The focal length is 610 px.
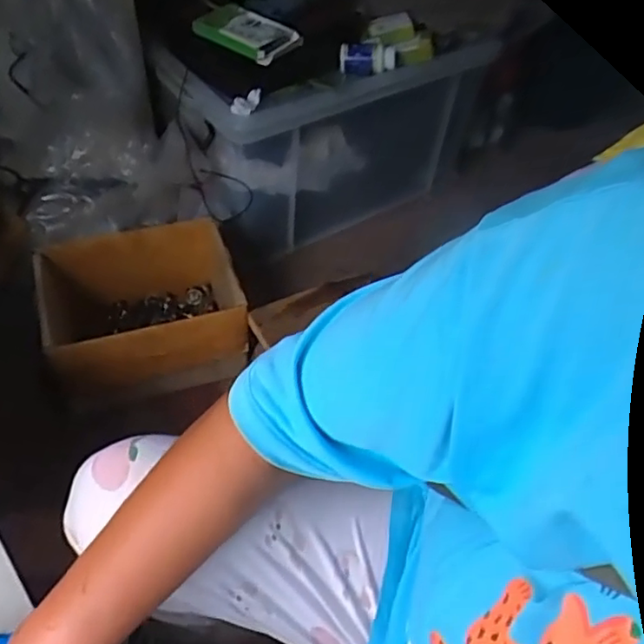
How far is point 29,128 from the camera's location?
1.212 m

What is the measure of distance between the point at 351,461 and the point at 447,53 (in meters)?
0.957

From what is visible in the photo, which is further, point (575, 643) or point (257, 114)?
point (257, 114)

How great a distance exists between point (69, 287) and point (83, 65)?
423 mm

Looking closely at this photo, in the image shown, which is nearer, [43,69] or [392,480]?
[392,480]

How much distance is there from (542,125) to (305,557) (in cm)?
138.6

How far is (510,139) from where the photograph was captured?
152.2 cm

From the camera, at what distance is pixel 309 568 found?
49.8cm

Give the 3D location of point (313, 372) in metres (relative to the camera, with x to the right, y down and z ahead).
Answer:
(-0.005, 0.032, 0.382)

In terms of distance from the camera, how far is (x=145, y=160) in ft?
3.844

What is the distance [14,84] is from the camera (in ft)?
3.830

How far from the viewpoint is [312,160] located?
1196 mm

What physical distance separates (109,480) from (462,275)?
340 millimetres

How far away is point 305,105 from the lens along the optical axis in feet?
3.448

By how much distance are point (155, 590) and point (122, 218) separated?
907mm

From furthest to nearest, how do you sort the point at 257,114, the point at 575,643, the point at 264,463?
the point at 257,114 > the point at 264,463 > the point at 575,643

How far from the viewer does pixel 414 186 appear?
144.1cm

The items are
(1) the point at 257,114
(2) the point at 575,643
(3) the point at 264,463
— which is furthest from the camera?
(1) the point at 257,114

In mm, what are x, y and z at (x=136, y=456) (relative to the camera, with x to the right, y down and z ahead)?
(-151, 110, 501)

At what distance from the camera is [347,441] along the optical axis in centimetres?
39.4

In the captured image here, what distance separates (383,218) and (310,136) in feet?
1.184

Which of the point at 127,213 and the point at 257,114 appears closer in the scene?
the point at 257,114

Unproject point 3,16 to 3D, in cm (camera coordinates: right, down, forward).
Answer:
(-57.7, -55.3, 111.1)
